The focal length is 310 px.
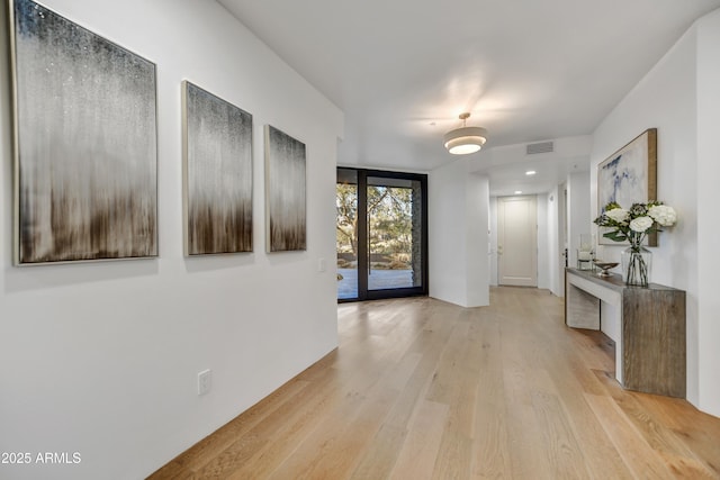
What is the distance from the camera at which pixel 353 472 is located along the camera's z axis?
1.47m

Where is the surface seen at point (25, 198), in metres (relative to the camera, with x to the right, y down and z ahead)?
(-1.10, -0.14, 1.01)

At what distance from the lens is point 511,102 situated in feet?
10.00

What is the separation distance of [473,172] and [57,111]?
16.1 ft

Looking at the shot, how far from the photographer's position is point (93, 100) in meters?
1.19

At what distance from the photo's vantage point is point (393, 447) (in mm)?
1646

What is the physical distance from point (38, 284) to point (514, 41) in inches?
112

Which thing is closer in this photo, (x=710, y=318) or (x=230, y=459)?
(x=230, y=459)

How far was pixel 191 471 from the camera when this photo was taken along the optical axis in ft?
4.84

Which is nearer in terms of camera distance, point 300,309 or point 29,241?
point 29,241

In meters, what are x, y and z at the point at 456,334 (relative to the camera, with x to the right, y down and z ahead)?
(1.15, 1.12, 3.67)

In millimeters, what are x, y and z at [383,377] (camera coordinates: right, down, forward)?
(188, 1121, 2516)

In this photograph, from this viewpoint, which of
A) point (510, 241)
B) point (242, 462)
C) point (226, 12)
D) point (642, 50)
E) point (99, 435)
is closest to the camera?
point (99, 435)

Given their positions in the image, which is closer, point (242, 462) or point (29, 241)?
point (29, 241)

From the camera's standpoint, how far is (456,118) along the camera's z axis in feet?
11.4

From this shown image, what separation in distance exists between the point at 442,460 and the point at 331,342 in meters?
1.71

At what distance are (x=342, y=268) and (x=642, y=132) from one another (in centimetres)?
425

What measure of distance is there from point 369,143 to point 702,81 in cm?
320

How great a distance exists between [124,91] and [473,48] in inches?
84.5

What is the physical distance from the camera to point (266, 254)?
7.21ft

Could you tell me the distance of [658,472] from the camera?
1.45m

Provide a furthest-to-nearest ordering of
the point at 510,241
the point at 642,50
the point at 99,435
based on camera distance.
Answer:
the point at 510,241, the point at 642,50, the point at 99,435

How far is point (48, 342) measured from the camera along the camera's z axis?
3.56 feet
